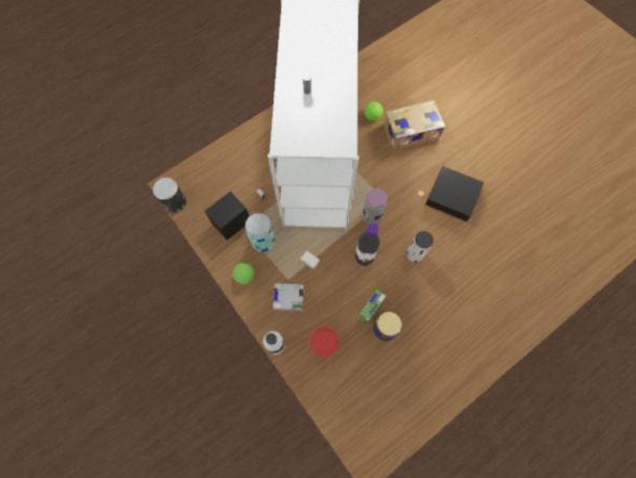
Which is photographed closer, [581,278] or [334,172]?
[334,172]

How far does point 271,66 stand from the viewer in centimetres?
275.8

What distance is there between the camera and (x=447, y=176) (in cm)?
142.7

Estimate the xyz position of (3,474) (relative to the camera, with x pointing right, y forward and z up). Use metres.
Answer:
(-1.411, 1.943, -1.055)

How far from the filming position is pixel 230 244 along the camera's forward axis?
1.391 metres

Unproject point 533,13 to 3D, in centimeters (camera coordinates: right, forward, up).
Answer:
(82.9, 172.8, 86.9)

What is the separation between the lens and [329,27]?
3.789ft

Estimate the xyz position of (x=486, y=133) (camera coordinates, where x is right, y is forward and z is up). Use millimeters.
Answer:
(579, 1534, 362)

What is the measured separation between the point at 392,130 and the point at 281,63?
49.0 centimetres

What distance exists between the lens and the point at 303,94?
1.079 m

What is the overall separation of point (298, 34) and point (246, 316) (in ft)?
2.601

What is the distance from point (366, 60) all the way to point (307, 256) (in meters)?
0.802

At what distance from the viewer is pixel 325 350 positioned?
120.7cm

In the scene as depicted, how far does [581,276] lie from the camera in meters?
1.350

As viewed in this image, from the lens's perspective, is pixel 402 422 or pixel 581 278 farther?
pixel 581 278

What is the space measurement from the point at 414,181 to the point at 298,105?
559 millimetres

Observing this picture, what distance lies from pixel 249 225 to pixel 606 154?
1213 millimetres

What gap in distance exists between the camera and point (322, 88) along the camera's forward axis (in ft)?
3.558

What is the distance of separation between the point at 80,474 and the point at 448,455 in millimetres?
1648

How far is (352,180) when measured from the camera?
1107 mm
